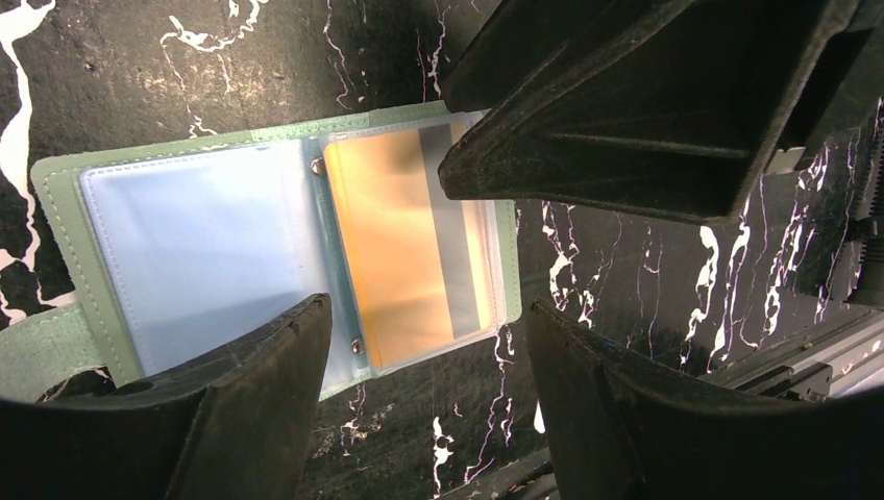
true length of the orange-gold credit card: 9 cm.
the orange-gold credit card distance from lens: 17 cm.
